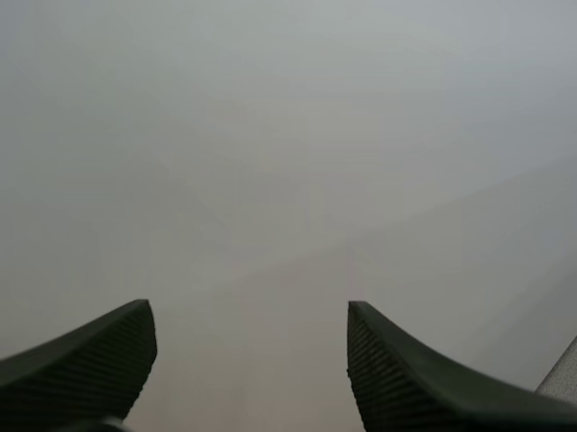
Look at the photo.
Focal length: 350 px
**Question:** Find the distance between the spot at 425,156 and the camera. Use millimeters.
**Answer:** Roughly 317mm from the viewpoint.

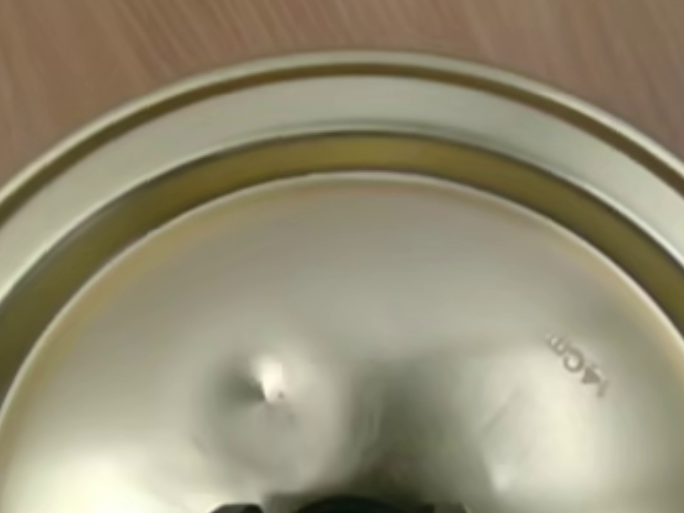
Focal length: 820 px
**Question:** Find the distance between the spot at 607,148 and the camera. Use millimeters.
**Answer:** Roughly 140mm from the viewpoint.

